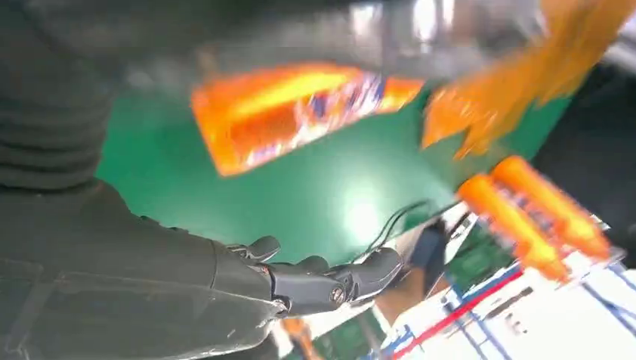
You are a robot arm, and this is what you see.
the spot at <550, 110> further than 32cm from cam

Yes

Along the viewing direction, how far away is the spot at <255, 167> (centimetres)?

41.9

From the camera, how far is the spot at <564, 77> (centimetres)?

63.5

